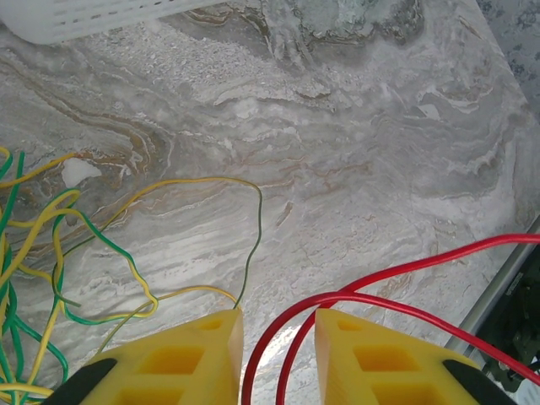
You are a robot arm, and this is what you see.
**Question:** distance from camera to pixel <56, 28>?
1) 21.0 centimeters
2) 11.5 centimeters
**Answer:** 1

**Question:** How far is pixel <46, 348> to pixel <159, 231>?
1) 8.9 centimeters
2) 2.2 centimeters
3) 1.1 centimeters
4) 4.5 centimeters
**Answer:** 1

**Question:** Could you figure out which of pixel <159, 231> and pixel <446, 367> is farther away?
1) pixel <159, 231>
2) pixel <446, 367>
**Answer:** 1

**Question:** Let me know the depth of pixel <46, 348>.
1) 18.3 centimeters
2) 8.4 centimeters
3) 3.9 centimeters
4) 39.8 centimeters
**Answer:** 1

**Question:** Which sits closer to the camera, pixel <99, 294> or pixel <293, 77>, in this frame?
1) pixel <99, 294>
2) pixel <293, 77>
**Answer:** 1

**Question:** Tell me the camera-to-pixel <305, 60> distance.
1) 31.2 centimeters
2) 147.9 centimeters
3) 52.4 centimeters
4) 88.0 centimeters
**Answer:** 1

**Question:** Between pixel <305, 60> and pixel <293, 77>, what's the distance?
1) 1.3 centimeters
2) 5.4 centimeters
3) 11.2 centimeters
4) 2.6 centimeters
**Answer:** 4

